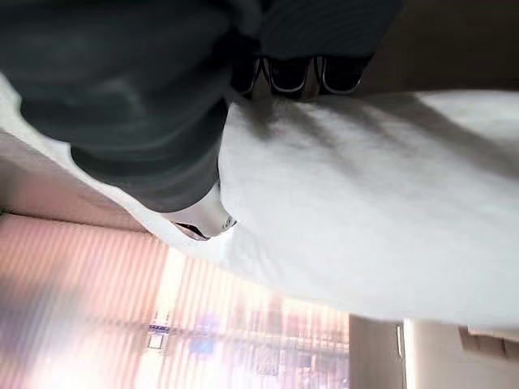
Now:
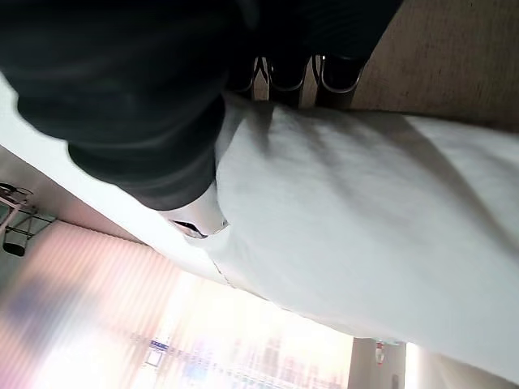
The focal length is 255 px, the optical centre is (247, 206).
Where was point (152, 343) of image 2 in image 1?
[150, 327]
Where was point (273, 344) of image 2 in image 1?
[275, 305]
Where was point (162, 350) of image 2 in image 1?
[163, 332]
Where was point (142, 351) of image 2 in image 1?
[141, 337]
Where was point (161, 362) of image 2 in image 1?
[165, 344]
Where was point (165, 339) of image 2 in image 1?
[163, 321]
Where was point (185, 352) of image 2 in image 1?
[188, 329]
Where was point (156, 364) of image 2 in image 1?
[159, 346]
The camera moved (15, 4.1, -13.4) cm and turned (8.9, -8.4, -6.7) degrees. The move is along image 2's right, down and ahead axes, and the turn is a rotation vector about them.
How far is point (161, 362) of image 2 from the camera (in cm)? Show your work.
Match in image 1: (165, 344)
Lens distortion: small
With the camera's turn undone = (165, 344) rotated by (-8.9, 8.4, 6.7) degrees = (180, 383)
Disparity in y = 383 - 362 = 21 px
Pixels from centre = 383 - 206 = 177 px
Depth = (focal length * move down - pixels from centre * move ahead) / disparity = (255 * 4.1 - 177 * (-13.4)) / 21 = (1045.5 - (-2371.8)) / 21 = 3417.3 / 21 = 162.7 cm
